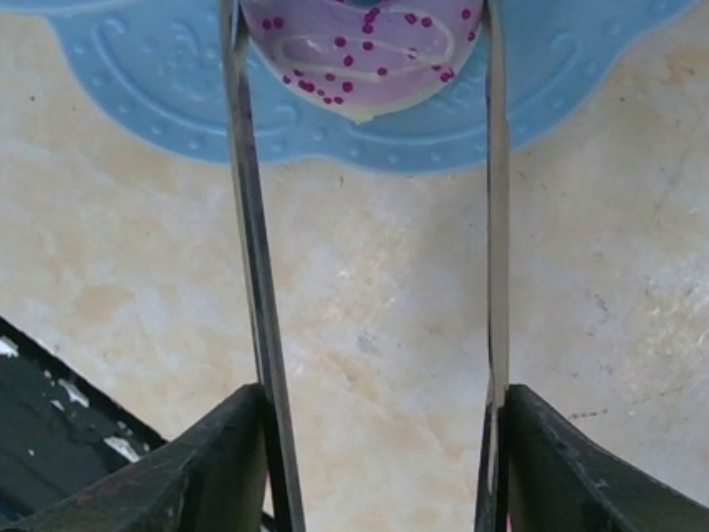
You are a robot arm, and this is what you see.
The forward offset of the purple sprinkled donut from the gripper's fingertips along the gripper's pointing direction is 78 millimeters.
